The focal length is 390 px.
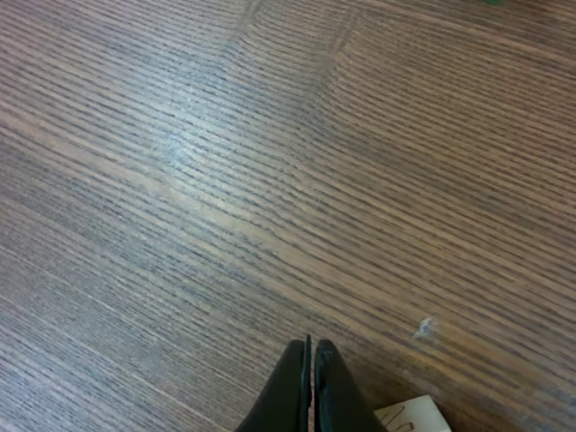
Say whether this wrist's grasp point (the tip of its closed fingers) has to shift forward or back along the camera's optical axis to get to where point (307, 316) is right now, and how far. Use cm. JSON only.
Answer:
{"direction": "forward", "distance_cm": 2.8}

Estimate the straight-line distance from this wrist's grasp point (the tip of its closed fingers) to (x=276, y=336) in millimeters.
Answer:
30

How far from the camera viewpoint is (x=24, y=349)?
0.138 meters

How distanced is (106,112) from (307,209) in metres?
0.086

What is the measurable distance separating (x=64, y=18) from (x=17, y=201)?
0.247ft

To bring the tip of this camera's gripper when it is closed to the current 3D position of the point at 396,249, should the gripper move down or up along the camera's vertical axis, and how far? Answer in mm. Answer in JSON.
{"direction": "up", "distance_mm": 24}

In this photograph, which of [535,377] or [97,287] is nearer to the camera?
[535,377]

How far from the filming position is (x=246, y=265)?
5.09 inches

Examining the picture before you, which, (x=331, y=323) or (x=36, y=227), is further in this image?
(x=36, y=227)

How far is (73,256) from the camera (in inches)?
5.57

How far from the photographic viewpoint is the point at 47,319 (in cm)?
13.9

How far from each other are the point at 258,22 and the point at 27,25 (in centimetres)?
9.7

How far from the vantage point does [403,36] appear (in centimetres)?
13.3

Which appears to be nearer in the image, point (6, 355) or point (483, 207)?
point (483, 207)

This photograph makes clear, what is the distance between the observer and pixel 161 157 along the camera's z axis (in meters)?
0.142

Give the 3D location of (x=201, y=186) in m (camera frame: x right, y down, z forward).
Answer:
(-0.030, -0.010, 0.137)

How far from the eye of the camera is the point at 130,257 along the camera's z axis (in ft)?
0.450

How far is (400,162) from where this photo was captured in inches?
4.95

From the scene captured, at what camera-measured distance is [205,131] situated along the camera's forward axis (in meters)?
0.141

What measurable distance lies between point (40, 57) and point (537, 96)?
185 millimetres

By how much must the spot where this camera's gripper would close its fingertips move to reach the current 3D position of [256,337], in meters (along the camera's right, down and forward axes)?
(-0.016, 0.004, 0.030)

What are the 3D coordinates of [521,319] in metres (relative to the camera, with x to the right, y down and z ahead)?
(0.069, 0.031, 0.111)

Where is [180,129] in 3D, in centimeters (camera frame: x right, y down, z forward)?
(-3.8, -3.1, 14.3)
